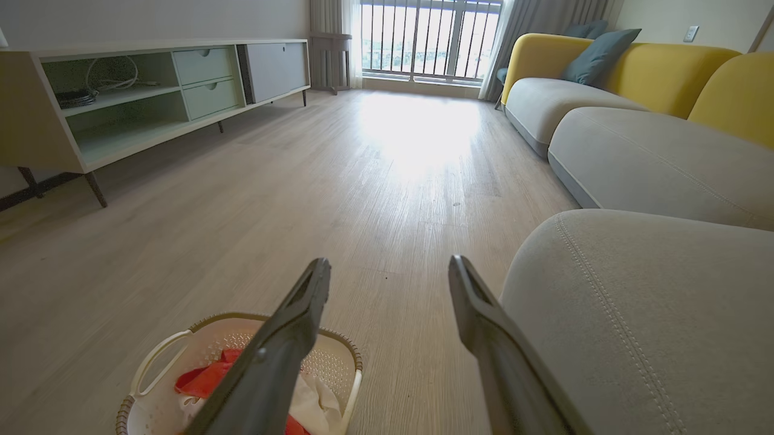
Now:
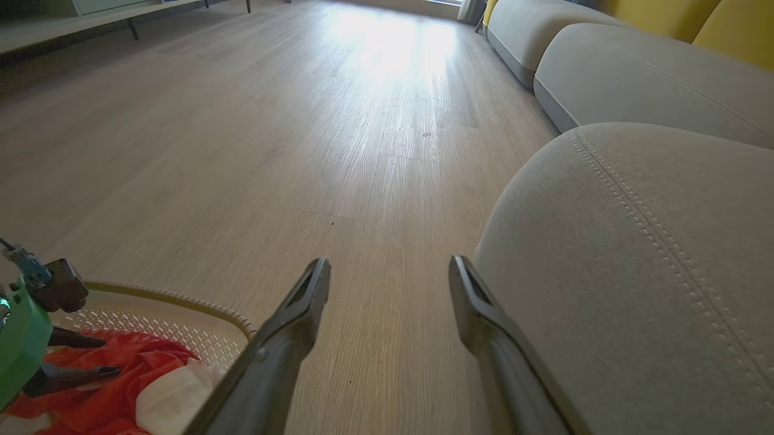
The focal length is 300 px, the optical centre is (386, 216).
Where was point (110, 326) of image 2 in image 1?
hidden
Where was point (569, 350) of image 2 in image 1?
[553, 349]
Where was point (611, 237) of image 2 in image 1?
[570, 281]
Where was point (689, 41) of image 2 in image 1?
[685, 117]
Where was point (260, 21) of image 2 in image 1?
[315, 113]
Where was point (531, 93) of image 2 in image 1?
[546, 163]
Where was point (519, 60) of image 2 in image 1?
[534, 136]
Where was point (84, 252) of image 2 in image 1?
[211, 298]
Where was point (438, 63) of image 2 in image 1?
[463, 140]
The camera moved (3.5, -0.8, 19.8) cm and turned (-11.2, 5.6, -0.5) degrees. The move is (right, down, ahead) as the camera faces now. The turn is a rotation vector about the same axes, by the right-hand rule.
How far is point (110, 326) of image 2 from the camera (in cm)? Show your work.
In image 1: hidden, so can't triangulate
Depth ~ 32.0 cm
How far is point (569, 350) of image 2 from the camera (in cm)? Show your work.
In image 1: (553, 349)
Lens distortion: small
Without the rotation = (553, 349) rotated by (11.2, -5.6, 0.5) degrees = (507, 281)
Shift in y = 281 - 350 = -69 px
Pixels from centre = 281 - 216 = 65 px
Depth = (focal length * move down - pixels from centre * move ahead) / shift = (300 * (-0.8) - 65 * 19.8) / (-69) = (-240 - 1287) / (-69) = -1527 / (-69) = 22.1 cm
